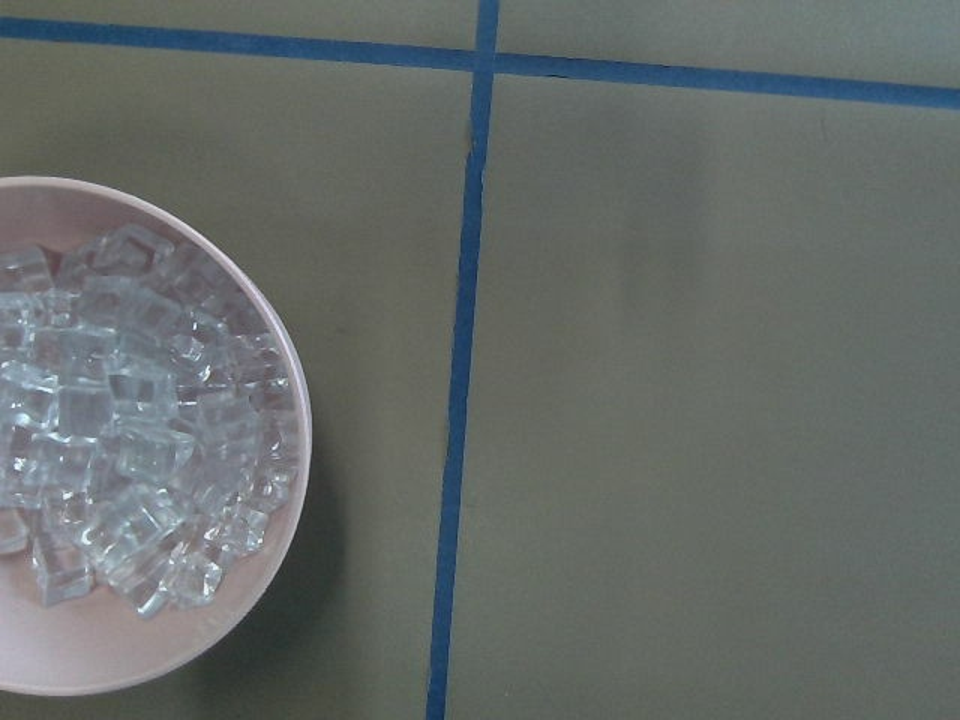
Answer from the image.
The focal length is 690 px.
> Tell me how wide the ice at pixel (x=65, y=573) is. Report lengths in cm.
2.5 cm
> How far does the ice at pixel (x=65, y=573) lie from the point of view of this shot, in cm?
31.9 cm
